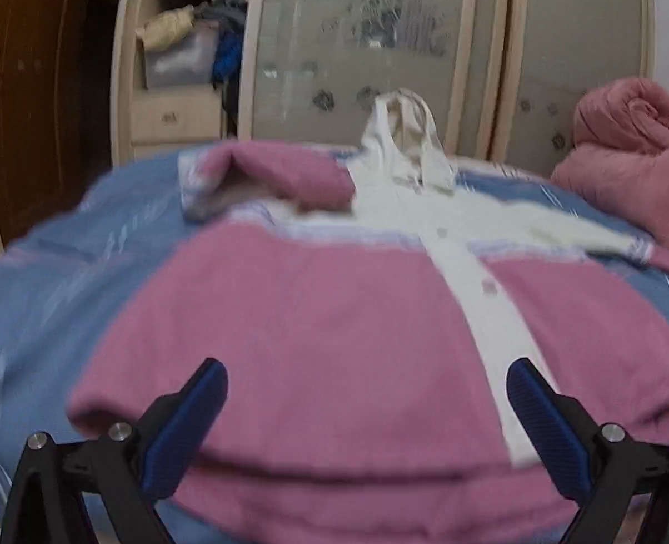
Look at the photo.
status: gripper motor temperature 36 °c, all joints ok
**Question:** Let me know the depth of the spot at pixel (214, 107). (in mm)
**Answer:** 1130

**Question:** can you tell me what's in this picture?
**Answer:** a pink and white button-up shirt is laid out on a blue bed, with a wardrobe behind it and two gripper fingers in front.

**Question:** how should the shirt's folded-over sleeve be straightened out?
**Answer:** grip the cuff and pull gently

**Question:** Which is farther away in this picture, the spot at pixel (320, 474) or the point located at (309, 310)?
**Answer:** point located at (309, 310)

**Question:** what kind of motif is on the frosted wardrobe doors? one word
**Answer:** flowers

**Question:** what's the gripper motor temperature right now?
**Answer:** the gripper motor is at 36 °c.

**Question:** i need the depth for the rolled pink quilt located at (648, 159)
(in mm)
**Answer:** 613

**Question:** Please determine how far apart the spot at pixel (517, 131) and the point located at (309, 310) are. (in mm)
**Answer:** 1258

